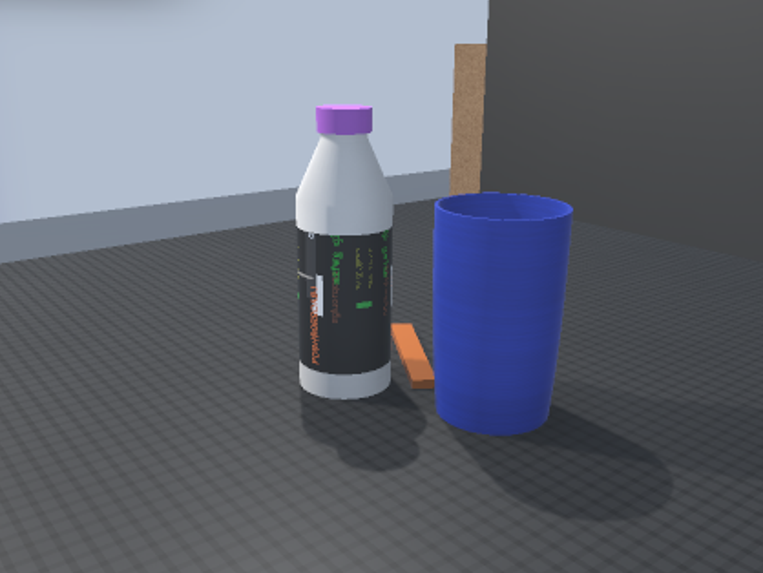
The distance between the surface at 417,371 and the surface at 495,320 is 9.8 cm.
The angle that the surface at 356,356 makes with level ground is 90 deg.
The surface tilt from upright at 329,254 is 0 deg.
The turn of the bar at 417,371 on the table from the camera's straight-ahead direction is 7 deg.
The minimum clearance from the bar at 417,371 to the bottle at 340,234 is 1.1 cm.
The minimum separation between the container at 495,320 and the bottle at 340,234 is 2.8 cm.
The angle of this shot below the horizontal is 17 deg.
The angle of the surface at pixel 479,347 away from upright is 2 deg.
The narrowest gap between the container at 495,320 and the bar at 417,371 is 0.7 cm.
